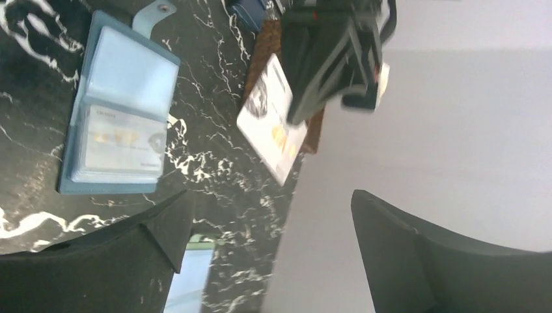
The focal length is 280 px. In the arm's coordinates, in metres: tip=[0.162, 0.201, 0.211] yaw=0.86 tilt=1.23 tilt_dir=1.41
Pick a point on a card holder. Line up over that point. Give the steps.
Card holder: pixel (123, 99)
Going straight down, the gripper lands at: (41, 150)
Gap right in the image ≈ 0.073 m
Gap up in the image ≈ 0.030 m
Image right, in the arm's axes = (cos(yaw), sin(yaw)) = (cos(0.86), sin(0.86)) = (0.652, 0.758)
Image up, in the arm's axes = (-sin(yaw), cos(yaw)) = (-0.758, 0.652)
Move = gap right * image right + gap up * image up = 0.073 * (0.652, 0.758) + 0.030 * (-0.758, 0.652) = (0.025, 0.075) m
Goal = tip + move = (0.162, 0.201) + (0.025, 0.075) = (0.187, 0.276) m
Distance to move = sqrt(0.025^2 + 0.075^2) = 0.079 m
Lined up before the move (within 0.02 m)? 0.079 >= 0.02, so no
